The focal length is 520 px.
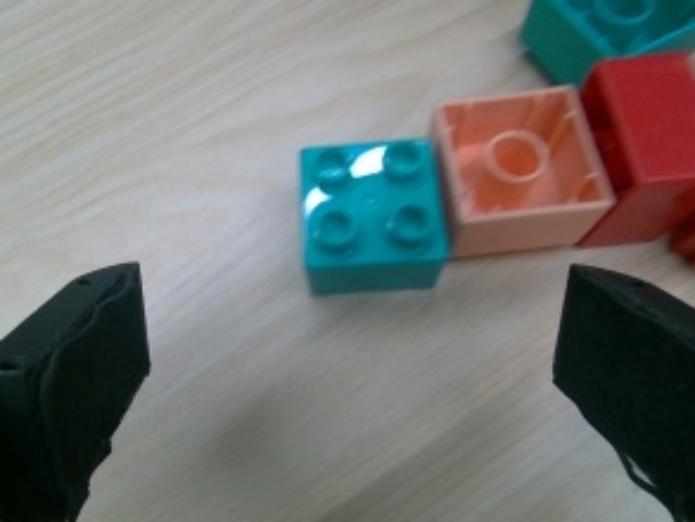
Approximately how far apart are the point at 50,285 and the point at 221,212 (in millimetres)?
51

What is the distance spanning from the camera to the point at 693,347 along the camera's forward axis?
0.07 meters

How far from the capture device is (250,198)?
0.14 metres

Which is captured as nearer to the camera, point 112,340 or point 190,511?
point 112,340

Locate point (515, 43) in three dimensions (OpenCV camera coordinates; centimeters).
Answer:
(5.0, -6.5, 15.9)

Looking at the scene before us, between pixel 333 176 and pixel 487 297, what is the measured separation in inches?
1.90

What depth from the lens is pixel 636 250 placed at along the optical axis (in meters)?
0.13

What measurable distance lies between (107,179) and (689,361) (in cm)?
14.3

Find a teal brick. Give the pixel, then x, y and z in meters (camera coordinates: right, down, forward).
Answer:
[373, 217], at (0.006, -0.010, 0.118)

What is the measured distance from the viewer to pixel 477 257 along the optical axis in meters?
0.13

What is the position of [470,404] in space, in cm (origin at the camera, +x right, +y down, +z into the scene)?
(2.8, 3.3, 12.0)

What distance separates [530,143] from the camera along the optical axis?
12.0 centimetres

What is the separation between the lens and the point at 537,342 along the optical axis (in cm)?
12.5

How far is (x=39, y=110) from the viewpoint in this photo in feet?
0.52

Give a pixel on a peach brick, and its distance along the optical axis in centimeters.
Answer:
[525, 167], 12.2 centimeters

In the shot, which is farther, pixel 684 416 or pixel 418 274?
pixel 418 274

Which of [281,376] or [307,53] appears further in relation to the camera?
[307,53]

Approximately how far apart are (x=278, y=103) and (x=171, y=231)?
5.1 centimetres

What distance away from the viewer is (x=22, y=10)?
0.17 metres
